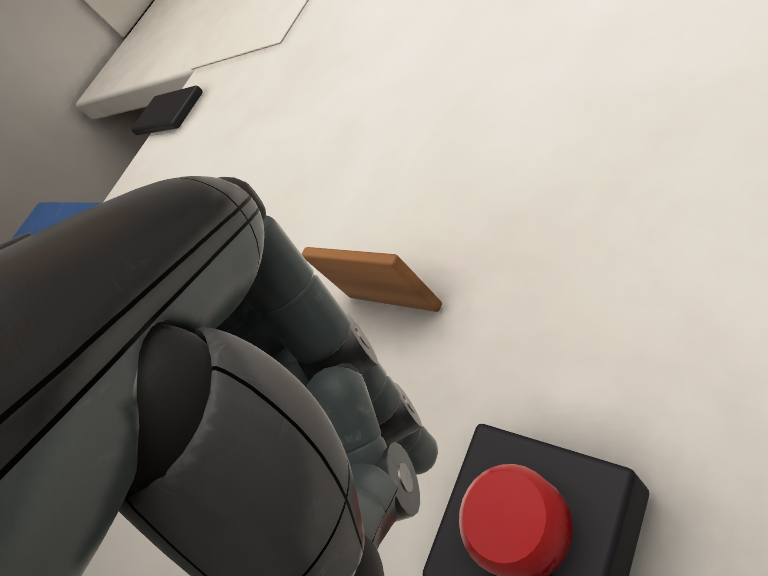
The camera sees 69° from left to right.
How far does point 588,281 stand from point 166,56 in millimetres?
1180

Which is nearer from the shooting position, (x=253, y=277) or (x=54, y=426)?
(x=54, y=426)

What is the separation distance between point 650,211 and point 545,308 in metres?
0.10

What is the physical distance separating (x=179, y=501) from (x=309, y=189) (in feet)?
1.87

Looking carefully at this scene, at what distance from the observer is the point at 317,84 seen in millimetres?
760

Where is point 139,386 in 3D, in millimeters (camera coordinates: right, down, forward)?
(-35, 14, 80)

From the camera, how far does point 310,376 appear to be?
0.536 ft

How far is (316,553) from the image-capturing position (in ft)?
0.32

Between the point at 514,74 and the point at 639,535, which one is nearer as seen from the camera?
the point at 639,535

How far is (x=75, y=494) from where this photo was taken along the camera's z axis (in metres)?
0.07

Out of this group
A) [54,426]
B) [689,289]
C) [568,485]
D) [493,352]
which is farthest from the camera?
[493,352]

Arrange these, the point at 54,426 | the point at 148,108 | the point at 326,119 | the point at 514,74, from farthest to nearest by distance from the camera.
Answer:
the point at 148,108, the point at 326,119, the point at 514,74, the point at 54,426

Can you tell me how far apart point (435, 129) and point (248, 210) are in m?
0.46

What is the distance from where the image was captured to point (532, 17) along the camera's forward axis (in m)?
0.57

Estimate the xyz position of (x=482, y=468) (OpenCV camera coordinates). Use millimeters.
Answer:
(55, 100, 310)

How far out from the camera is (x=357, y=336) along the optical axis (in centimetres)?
16.6

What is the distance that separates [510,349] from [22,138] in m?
1.52

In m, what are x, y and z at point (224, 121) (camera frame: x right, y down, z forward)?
(-0.249, -0.260, 0.870)

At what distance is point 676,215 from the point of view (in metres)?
0.37

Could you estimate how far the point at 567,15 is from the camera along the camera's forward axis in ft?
1.78

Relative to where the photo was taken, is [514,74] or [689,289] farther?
[514,74]

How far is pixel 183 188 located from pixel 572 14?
0.53 m

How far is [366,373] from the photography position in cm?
16.8
